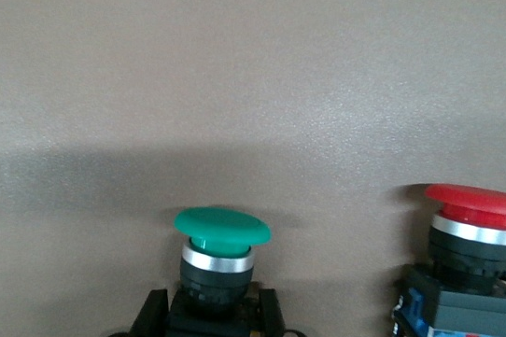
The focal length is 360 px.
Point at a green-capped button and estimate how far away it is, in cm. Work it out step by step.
Location: (222, 231)
Endpoints: (181, 232), (270, 232)
Size in pixels = 270 - 181 = 89 px
True size ≈ 3.3 cm
Distance = focal length × true size / size in pixels = 360 × 3.3 / 89 = 13.3 cm
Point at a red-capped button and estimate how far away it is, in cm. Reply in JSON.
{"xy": [480, 207], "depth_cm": 13.2}
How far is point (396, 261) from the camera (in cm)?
16.2
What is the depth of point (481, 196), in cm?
13.3
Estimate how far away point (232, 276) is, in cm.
13.3
